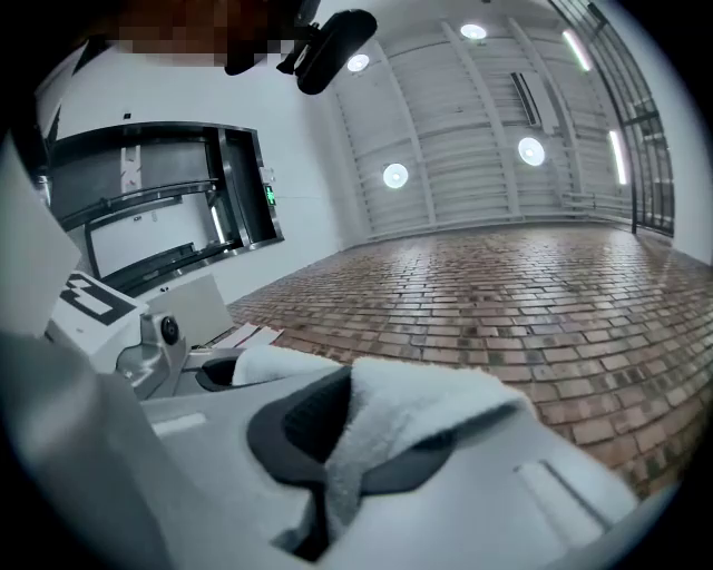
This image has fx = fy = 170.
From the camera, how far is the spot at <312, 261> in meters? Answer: 3.09 meters
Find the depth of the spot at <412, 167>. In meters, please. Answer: 3.15 meters
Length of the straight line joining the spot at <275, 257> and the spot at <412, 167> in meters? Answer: 3.35 meters
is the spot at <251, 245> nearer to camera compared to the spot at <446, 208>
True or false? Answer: True
